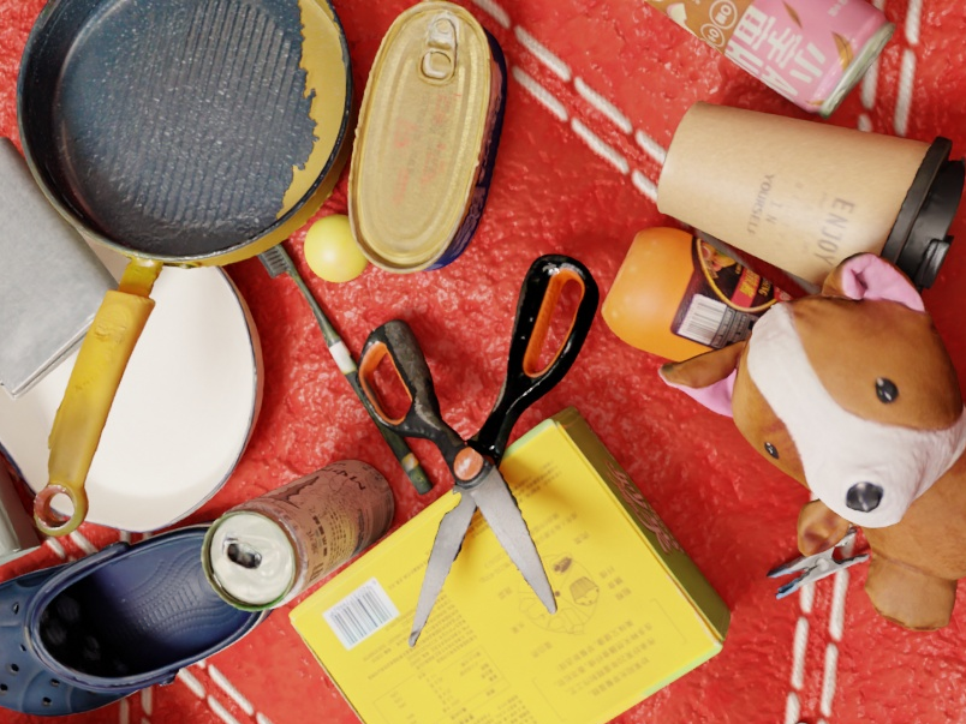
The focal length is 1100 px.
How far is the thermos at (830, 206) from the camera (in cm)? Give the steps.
Opposite edges: (659, 177), (952, 221)
Real size across the view ≈ 15.1 cm
Size in pixels = √((952 - 659)² + (221 - 177)²) = 296 px
Distance = focal length · real size / size in pixels = 1100 · 15.1 / 296 = 56.1 cm
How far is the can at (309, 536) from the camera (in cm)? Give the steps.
Opposite edges: (207, 580), (391, 488)
Real size across the view ≈ 11.8 cm
Size in pixels = √((391 - 207)² + (580 - 488)²) = 206 px
Distance = focal length · real size / size in pixels = 1100 · 11.8 / 206 = 63.0 cm
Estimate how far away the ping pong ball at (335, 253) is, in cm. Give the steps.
Opposite edges: (318, 219), (347, 282)
Real size across the view ≈ 4.2 cm
Size in pixels = √((347 - 318)² + (282 - 219)²) = 69 px
Distance = focal length · real size / size in pixels = 1100 · 4.2 / 69 = 67.0 cm
